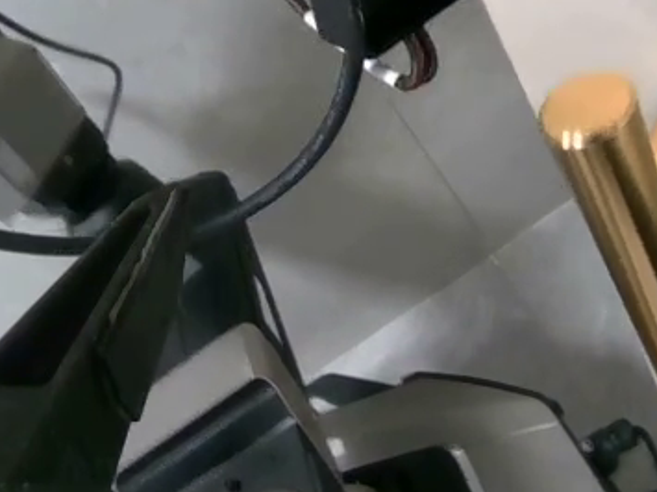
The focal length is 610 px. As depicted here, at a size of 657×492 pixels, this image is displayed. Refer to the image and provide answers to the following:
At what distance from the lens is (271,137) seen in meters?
0.739

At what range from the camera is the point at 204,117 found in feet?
2.323

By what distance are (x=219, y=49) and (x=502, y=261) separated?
0.509 metres

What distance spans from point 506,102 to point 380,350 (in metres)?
0.464

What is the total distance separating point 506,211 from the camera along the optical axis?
2.850 feet

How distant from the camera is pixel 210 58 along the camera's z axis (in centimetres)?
66.6

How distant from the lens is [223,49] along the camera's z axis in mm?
662

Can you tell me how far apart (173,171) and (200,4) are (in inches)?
8.02

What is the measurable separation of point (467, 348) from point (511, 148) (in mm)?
299

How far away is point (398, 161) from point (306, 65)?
0.180m

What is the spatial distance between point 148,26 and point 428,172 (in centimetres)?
38.4

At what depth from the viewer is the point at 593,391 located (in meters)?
0.709

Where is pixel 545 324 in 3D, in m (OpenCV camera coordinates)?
(0.294, 0.107, 0.800)

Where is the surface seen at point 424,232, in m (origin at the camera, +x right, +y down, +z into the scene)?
(0.141, -0.020, 0.871)

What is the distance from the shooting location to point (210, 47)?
25.92 inches

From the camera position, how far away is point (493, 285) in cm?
89.6

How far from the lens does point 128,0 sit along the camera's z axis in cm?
62.0

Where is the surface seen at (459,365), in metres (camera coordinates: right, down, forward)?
(0.193, 0.174, 0.874)
